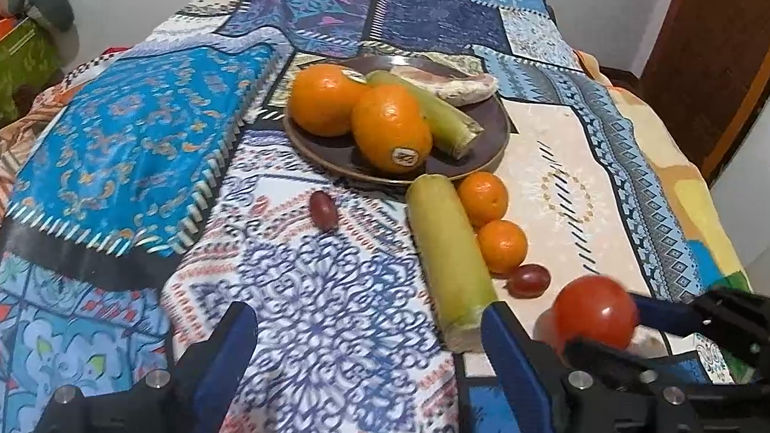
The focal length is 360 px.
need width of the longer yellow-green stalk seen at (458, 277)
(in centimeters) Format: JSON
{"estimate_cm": 3.3}
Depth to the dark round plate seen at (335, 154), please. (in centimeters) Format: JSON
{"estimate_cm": 27.1}
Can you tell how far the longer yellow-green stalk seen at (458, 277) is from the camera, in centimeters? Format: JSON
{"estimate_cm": 18.1}
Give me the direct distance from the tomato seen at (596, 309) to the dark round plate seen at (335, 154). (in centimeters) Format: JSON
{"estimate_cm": 20.8}
